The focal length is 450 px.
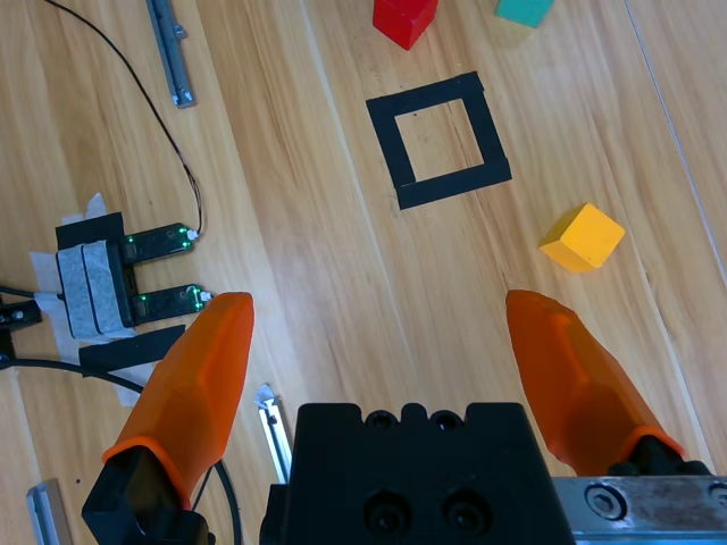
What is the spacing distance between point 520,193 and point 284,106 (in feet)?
0.719

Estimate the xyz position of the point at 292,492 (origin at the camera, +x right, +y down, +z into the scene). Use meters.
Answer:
(-0.011, 0.032, 0.068)

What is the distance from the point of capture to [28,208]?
0.372 metres

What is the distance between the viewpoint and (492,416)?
0.081 meters

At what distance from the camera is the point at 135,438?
0.085 metres

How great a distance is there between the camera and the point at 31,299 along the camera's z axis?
36.5 cm

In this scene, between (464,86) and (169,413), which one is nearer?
(169,413)

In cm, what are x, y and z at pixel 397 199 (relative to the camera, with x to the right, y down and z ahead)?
(2.9, -7.1, 38.3)

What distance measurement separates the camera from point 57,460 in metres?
0.358

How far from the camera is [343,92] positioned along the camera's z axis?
388 mm

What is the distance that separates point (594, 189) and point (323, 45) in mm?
270

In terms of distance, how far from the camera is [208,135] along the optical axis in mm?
382

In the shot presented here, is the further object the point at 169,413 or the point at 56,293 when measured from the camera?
the point at 56,293

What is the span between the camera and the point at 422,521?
63 mm

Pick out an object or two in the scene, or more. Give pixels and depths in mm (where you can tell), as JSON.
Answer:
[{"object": "yellow cube", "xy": [582, 237], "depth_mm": 343}, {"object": "teal-green cube", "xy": [524, 10]}, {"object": "metal strip", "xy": [169, 51], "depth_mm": 372}, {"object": "black tape rectangle", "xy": [439, 137], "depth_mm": 388}, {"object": "red cube", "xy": [403, 19], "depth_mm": 358}]

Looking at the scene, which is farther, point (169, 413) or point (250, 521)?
point (250, 521)

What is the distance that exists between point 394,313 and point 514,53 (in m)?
0.257

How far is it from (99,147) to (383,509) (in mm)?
414
